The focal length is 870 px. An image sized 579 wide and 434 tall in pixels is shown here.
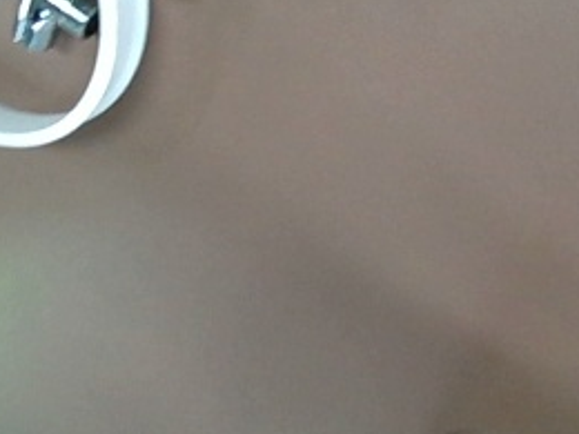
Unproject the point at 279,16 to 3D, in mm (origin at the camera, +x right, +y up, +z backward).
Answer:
(-4, 86, -374)

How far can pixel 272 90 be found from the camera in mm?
393

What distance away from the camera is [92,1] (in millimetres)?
397

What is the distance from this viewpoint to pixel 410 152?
0.380 metres

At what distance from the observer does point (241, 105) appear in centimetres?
40.4

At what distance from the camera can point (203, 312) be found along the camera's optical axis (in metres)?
0.479

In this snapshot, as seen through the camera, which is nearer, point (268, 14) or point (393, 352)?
point (268, 14)

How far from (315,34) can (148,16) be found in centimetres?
8.1

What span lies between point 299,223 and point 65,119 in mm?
120

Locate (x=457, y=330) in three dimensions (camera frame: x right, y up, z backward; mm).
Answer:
(82, -55, -416)

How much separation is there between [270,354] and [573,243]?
0.599ft

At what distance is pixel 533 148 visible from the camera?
1.164 ft

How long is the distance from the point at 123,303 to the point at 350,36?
22.0cm

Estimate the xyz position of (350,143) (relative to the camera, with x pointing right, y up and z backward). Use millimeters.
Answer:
(28, 33, -390)

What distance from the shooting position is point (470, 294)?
0.402 m

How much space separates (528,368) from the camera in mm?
410

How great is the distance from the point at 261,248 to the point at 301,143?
6.6 centimetres

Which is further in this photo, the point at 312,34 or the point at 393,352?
the point at 393,352

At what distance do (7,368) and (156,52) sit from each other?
0.265 meters

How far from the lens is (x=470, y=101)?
35.6 centimetres
